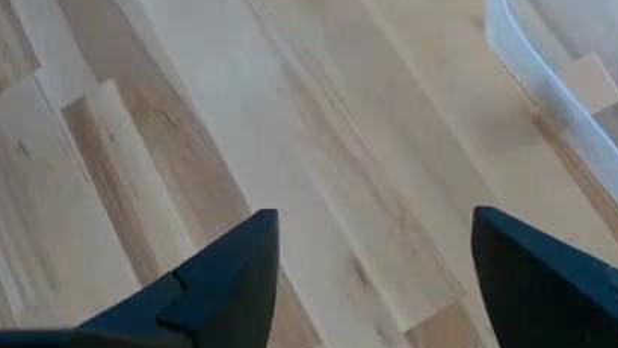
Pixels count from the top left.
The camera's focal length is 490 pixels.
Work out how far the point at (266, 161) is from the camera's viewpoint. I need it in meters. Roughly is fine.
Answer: 0.32 meters.
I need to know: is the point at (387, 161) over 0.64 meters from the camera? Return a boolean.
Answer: False
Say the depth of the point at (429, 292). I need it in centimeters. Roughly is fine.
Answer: 29 centimeters.
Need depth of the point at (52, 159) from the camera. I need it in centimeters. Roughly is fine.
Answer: 35 centimeters.
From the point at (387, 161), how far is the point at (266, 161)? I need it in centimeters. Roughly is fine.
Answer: 8 centimeters.
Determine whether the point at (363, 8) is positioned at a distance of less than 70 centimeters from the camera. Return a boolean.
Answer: True
